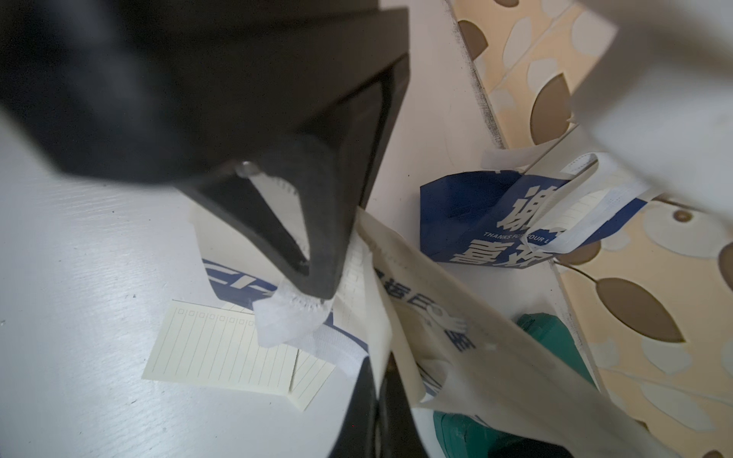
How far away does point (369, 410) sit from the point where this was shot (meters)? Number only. 0.068
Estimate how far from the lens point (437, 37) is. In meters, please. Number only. 0.520
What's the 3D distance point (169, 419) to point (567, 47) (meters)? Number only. 0.696
